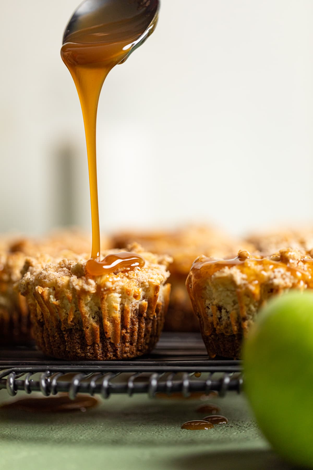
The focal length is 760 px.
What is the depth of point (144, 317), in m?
0.384
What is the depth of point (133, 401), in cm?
38.9
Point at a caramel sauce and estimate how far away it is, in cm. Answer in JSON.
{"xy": [89, 81], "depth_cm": 37.9}
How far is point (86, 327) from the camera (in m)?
0.370
